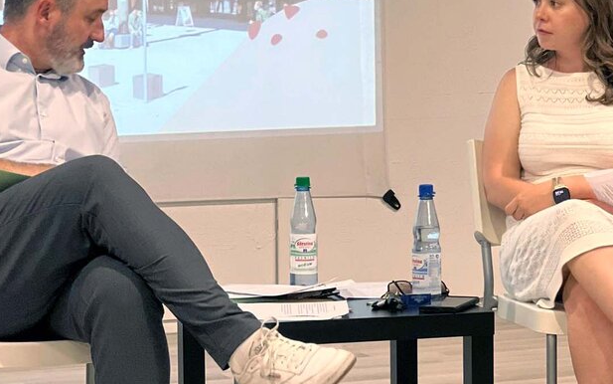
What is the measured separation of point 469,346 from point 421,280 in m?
0.21

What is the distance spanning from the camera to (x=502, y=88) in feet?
18.2

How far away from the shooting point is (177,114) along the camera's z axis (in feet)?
29.1

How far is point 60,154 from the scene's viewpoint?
4.85 m

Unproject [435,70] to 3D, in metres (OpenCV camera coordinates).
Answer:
(0.55, -0.52, 9.48)

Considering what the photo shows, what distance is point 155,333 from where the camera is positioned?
414 cm

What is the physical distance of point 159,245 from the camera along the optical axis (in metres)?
4.08

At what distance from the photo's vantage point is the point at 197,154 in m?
8.89

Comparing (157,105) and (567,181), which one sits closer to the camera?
(567,181)

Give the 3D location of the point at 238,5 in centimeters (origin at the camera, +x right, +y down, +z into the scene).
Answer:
(-27, -76, 898)

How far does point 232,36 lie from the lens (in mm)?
8970

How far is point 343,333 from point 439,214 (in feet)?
17.4

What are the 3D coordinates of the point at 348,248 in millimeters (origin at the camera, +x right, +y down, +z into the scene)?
(177, 238, 9365)

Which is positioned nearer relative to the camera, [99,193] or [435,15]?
[99,193]

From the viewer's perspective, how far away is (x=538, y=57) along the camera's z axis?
18.5ft

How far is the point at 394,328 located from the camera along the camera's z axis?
14.3ft

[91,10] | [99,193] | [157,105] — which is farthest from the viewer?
[157,105]

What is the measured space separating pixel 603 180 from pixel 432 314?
2.70 feet

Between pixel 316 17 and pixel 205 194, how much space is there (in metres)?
0.87

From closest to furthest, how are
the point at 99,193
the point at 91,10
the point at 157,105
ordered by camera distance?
the point at 99,193, the point at 91,10, the point at 157,105

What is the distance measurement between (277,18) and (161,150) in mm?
763

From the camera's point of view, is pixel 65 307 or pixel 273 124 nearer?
pixel 65 307

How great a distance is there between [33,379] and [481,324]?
3.28 metres
